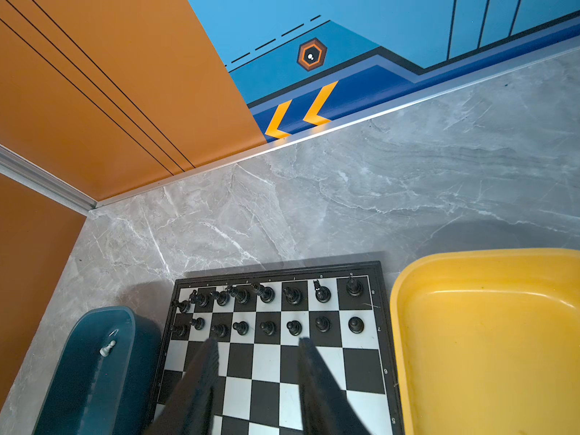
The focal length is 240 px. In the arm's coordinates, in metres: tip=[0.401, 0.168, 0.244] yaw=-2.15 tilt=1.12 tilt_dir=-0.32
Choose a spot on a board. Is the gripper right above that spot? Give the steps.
Board: at (256, 393)
Where the gripper would land: (349, 371)
Gap right in the image ≈ -0.107 m
Gap up in the image ≈ -0.017 m
Image right, in the arm's axes = (cos(yaw), sin(yaw)) = (cos(-2.15), sin(-2.15)) = (-0.547, -0.837)
Image up, in the arm's axes = (-sin(yaw), cos(yaw)) = (0.837, -0.547)
Move = gap right × image right + gap up × image up = -0.107 × (-0.547, -0.837) + (-0.017) × (0.837, -0.547) = (0.044, 0.099) m
Target = tip + move = (0.401, 0.168) + (0.044, 0.099) = (0.445, 0.267) m
Distance to move = √(0.044² + 0.099²) = 0.108 m
Lined up (within 0.02 m)? 0.108 ≥ 0.02, so no
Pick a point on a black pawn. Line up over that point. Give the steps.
Black pawn: at (355, 322)
Where the gripper would land: (349, 371)
Gap right in the image ≈ 0.016 m
Gap up in the image ≈ 0.041 m
Image right, in the arm's axes = (cos(yaw), sin(yaw)) = (cos(-2.15), sin(-2.15)) = (-0.547, -0.837)
Image up, in the arm's axes = (-sin(yaw), cos(yaw)) = (0.837, -0.547)
Move = gap right × image right + gap up × image up = 0.016 × (-0.547, -0.837) + 0.041 × (0.837, -0.547) = (0.026, -0.036) m
Target = tip + move = (0.401, 0.168) + (0.026, -0.036) = (0.427, 0.132) m
Distance to move = √(0.026² + (-0.036)²) = 0.044 m
Lined up to begin with (within 0.02 m)? 0.044 ≥ 0.02, so no
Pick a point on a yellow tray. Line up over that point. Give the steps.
Yellow tray: at (502, 319)
Where the gripper would land: (349, 371)
Gap right in the image ≈ 0.143 m
Gap up in the image ≈ 0.036 m
Image right, in the arm's axes = (cos(yaw), sin(yaw)) = (cos(-2.15), sin(-2.15)) = (-0.547, -0.837)
Image up, in the arm's axes = (-sin(yaw), cos(yaw)) = (0.837, -0.547)
Move = gap right × image right + gap up × image up = 0.143 × (-0.547, -0.837) + 0.036 × (0.837, -0.547) = (-0.048, -0.139) m
Target = tip + move = (0.401, 0.168) + (-0.048, -0.139) = (0.353, 0.029) m
Distance to move = √((-0.048)² + (-0.139)²) = 0.147 m
Lined up to begin with (within 0.02 m)? 0.147 ≥ 0.02, so no
